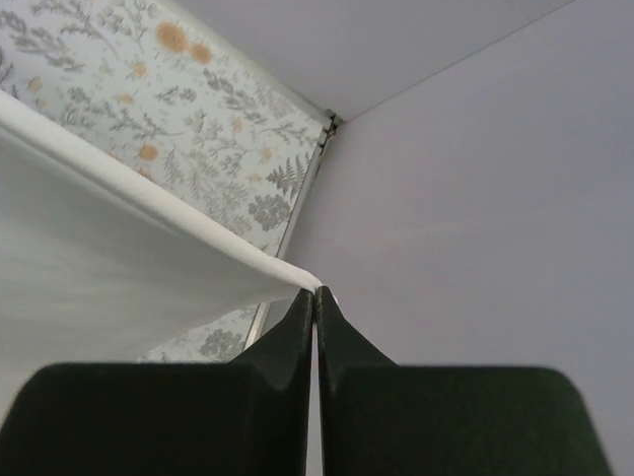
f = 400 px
1. Which is farther out, the point at (133, 141) or the point at (587, 174)?
Checking the point at (133, 141) against the point at (587, 174), the farther from the camera turns out to be the point at (133, 141).
2. Compared with the point at (616, 172), is the point at (426, 288) farther from the camera? Reply YES or NO.
YES.
3. How far from the point at (426, 288) is the point at (534, 173), in cm?
The straight-line distance between the point at (534, 173) and the point at (426, 288) is 14.1 cm.
4. What is the true 3D distance from the point at (587, 174) to the point at (200, 89), in cm?
Straight-line distance, the point at (587, 174) to the point at (200, 89): 46.1 cm.
5. how far between the point at (133, 141) and the point at (509, 252)
[cm]
The actual distance between the point at (133, 141) and the point at (509, 252) is close to 43.1 cm.
